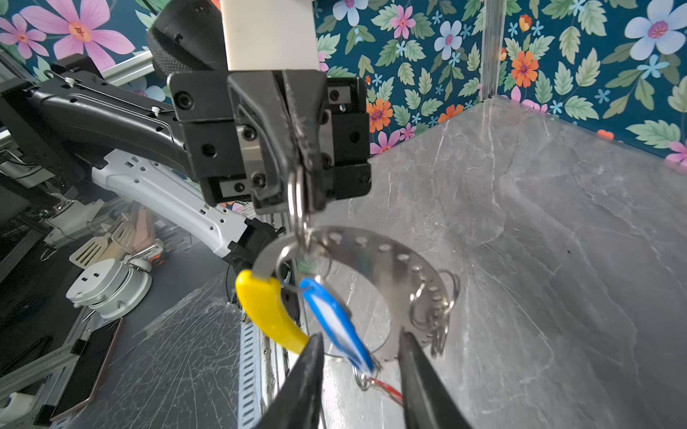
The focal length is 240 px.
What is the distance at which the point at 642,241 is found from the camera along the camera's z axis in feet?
1.20

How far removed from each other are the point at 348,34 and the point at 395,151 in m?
0.30

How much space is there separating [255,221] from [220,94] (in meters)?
0.36

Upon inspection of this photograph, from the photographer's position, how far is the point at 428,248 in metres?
0.47

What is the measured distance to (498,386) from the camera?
1.006 ft

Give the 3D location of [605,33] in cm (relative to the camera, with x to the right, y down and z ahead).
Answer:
(48.3, -32.1, 47.3)

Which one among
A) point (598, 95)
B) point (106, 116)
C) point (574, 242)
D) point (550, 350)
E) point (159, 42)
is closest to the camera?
point (159, 42)

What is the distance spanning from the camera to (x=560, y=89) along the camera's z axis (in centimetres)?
59.6

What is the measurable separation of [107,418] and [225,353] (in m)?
0.22

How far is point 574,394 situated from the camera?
0.928 ft

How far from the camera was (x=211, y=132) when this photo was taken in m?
0.12

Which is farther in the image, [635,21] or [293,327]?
[635,21]

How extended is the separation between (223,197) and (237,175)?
17 millimetres

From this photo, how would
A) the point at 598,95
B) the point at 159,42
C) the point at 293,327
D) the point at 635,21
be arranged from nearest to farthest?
1. the point at 293,327
2. the point at 159,42
3. the point at 635,21
4. the point at 598,95

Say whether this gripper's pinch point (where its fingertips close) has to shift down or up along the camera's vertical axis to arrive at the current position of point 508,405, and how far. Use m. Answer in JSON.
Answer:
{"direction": "down", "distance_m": 0.176}

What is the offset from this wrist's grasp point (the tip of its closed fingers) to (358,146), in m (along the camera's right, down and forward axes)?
(0.000, -0.087, 0.062)

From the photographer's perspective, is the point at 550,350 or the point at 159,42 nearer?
the point at 159,42

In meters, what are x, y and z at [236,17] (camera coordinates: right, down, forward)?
(-0.062, -0.088, 0.120)

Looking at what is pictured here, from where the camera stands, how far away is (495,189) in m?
0.51

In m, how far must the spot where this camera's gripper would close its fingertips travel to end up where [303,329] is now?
0.38

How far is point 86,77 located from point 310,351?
0.36m

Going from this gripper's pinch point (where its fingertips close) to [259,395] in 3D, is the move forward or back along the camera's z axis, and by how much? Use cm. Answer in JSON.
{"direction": "back", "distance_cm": 3.2}

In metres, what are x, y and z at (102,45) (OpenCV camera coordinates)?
(-0.496, -0.288, 0.462)

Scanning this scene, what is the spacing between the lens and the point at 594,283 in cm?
35.0

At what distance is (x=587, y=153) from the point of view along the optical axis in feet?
1.66

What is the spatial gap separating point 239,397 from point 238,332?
103mm

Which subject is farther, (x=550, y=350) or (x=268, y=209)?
(x=550, y=350)
